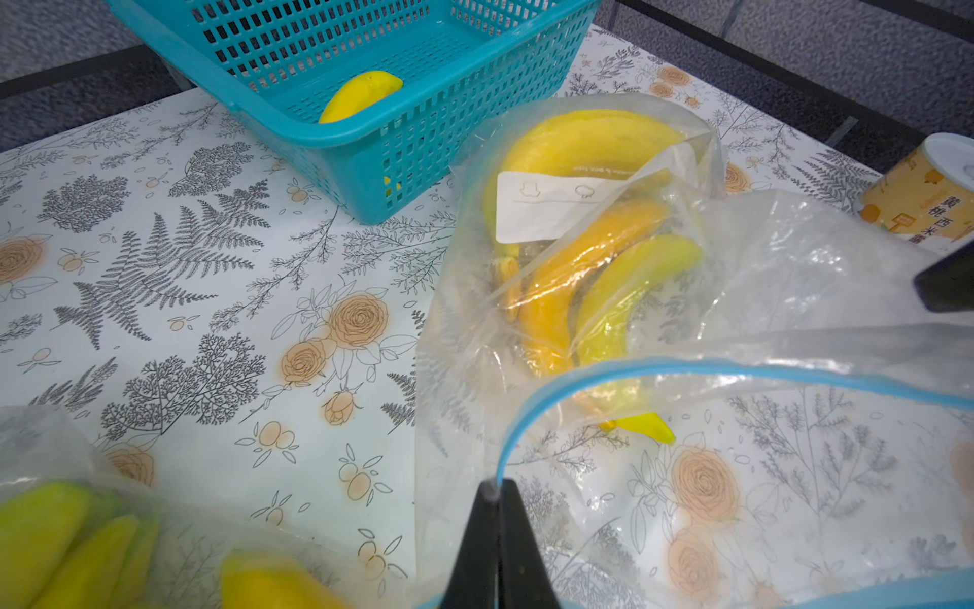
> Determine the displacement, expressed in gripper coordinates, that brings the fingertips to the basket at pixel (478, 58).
0.8 cm to the left; 11.9 cm up; 19.5 cm forward
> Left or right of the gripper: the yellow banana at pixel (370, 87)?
Left
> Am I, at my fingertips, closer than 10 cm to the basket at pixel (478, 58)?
No
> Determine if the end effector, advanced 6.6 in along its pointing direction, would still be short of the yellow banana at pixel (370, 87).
Yes
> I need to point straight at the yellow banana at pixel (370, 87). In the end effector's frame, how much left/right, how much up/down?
10.8 cm to the left; 11.0 cm up
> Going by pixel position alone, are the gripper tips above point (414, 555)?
Yes
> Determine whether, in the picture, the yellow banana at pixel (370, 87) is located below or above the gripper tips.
Above
